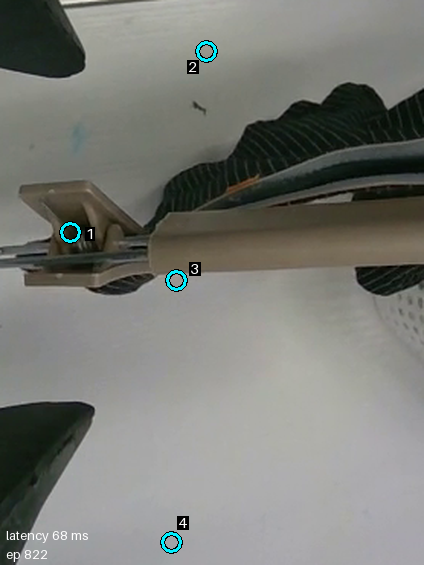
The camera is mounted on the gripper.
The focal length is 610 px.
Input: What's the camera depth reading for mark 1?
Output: 15.5 cm
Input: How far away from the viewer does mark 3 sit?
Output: 40.9 cm
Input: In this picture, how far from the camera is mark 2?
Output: 39.5 cm
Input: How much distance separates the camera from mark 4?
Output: 43.6 cm
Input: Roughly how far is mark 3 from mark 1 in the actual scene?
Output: 25.4 cm
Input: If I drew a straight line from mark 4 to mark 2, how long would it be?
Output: 34.2 cm
